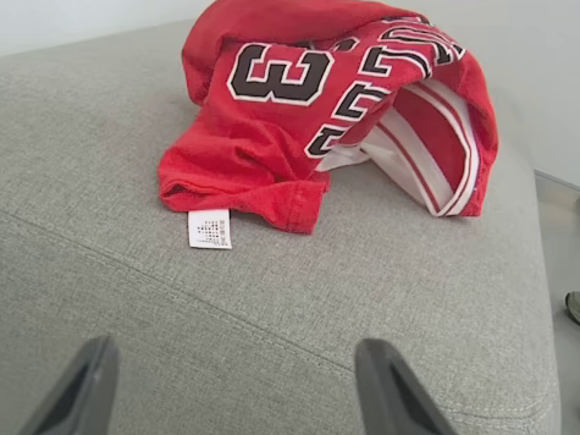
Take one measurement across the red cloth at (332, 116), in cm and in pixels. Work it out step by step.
Real span ≈ 22.7 cm
Opposite edges: (188, 91), (496, 146)
Apparent span = √((496 - 188)² + (146 - 91)²) = 313 px
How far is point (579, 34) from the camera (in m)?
1.41
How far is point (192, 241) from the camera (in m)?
0.35
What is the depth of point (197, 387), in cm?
33.4
